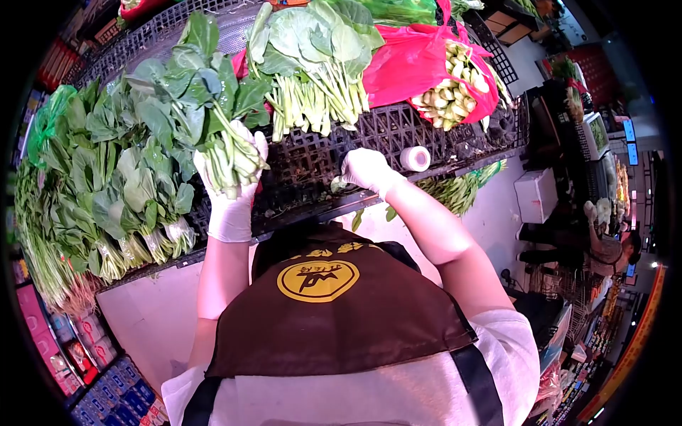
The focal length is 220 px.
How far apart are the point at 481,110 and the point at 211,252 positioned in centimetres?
61.0

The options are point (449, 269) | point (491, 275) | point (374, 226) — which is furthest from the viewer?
point (374, 226)

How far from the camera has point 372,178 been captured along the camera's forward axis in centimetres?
37.5

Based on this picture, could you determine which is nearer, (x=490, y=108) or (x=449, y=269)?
(x=449, y=269)

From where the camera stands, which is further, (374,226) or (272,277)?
(374,226)

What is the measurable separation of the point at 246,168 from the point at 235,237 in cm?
11.0

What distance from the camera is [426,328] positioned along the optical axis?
16.3 centimetres

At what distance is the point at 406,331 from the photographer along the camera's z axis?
0.161 metres

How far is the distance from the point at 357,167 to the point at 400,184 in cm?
8.5

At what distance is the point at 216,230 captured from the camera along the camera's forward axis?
27.2 cm

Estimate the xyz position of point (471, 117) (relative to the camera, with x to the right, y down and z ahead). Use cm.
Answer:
(31.6, -22.6, 41.2)

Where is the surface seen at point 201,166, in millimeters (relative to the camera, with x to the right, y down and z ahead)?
(-166, -56, 225)

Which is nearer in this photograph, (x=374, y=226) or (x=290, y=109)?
(x=290, y=109)

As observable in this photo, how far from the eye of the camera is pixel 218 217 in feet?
0.895

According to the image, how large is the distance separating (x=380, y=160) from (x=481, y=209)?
1.607 m

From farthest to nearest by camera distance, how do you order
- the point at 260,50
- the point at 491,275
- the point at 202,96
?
1. the point at 260,50
2. the point at 491,275
3. the point at 202,96

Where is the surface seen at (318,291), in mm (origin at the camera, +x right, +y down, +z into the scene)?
(-19, 78, 206)

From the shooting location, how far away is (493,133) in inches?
23.13

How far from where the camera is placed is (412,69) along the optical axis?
366mm

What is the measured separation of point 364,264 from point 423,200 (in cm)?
14.1

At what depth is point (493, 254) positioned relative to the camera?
1662mm

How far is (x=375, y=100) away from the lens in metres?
0.428

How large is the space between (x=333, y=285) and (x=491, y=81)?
54.0cm
